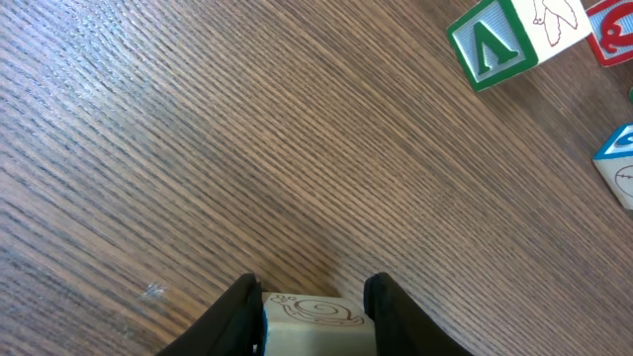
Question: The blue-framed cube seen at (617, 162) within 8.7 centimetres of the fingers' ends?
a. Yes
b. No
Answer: b.

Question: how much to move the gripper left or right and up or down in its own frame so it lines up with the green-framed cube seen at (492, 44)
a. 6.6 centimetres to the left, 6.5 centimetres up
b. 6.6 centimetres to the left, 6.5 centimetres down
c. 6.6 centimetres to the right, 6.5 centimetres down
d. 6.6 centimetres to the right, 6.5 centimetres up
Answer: d.

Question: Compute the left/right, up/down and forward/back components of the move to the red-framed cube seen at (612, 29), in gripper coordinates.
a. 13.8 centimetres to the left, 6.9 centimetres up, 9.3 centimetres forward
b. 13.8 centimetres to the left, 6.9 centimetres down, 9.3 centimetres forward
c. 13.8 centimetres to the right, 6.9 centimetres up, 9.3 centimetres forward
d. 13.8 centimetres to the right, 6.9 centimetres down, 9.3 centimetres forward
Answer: c.

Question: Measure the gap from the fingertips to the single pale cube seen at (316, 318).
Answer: 1.3 centimetres

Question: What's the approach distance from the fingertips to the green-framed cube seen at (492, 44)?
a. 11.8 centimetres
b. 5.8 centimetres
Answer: b.

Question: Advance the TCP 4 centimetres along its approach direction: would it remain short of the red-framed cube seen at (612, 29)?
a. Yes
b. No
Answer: a.

